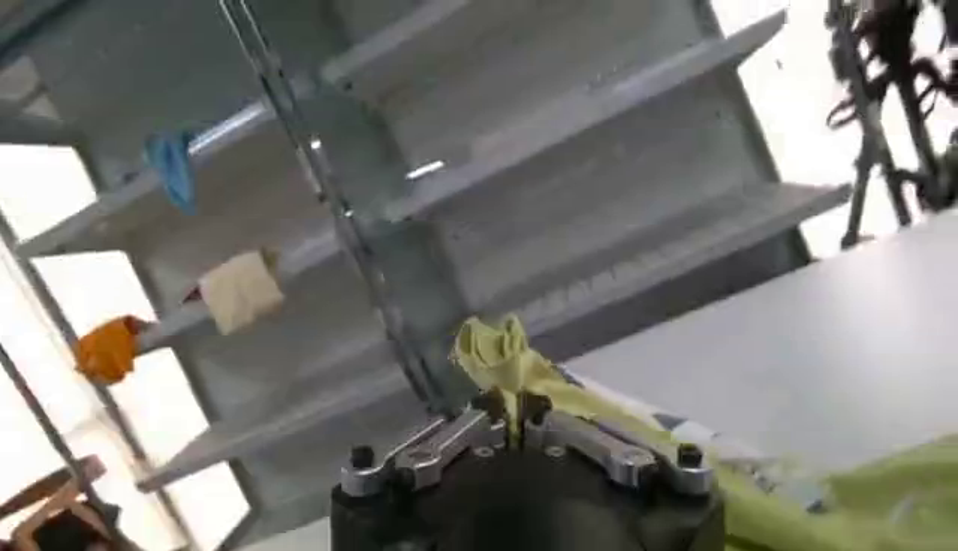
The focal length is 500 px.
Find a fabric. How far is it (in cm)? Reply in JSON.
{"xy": [241, 291], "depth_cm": 117.8}
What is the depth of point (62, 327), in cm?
193.1
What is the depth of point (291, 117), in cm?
96.1
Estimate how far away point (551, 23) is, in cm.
135.1
